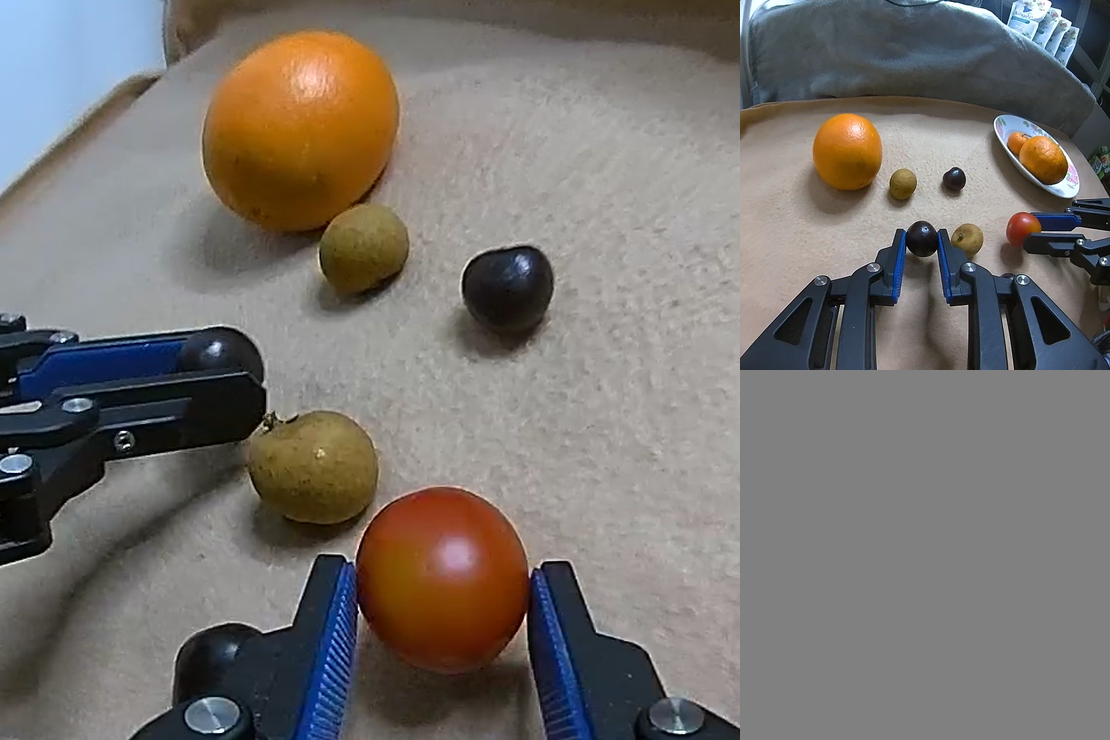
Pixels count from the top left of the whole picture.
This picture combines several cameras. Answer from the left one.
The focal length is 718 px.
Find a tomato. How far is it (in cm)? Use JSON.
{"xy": [444, 578], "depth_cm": 11.5}
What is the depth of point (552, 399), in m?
0.168
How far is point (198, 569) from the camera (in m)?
0.172
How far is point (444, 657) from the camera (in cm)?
11.6
